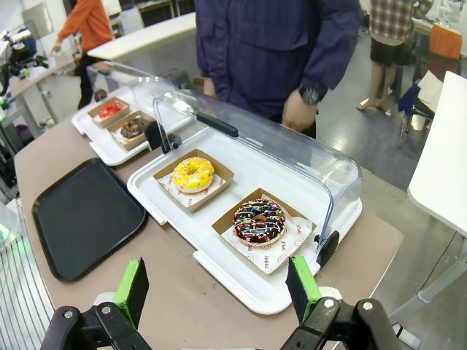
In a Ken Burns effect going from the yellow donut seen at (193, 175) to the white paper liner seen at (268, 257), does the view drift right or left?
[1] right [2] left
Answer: 1
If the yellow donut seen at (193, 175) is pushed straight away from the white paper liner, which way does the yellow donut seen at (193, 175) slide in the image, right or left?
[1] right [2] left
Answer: 2
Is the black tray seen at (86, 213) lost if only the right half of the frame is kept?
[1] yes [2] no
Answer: 1
